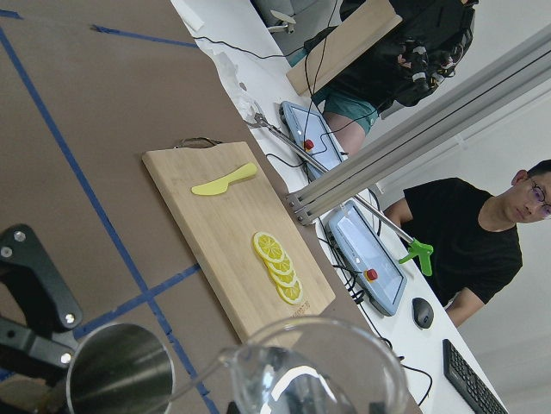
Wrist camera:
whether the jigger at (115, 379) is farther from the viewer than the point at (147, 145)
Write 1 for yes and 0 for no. 0
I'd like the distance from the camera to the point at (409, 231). Roughly 1636mm from the viewpoint.
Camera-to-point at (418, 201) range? The point at (418, 201) sits about 1615mm away.
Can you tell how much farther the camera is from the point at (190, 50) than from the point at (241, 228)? The point at (190, 50) is 181mm farther back.
